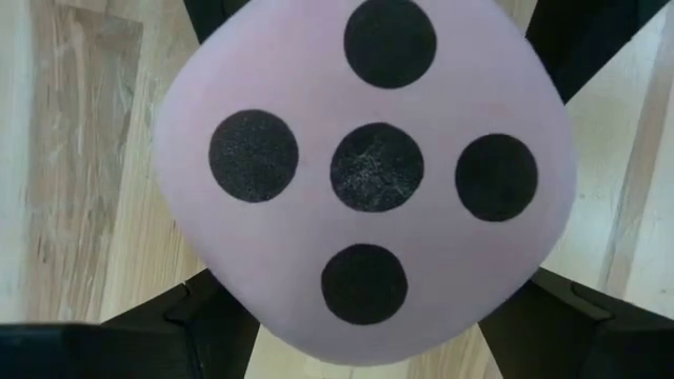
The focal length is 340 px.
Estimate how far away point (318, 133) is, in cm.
6.4
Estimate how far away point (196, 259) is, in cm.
14.4
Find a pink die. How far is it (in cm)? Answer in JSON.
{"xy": [365, 163], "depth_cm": 6.5}
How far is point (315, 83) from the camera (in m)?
0.063
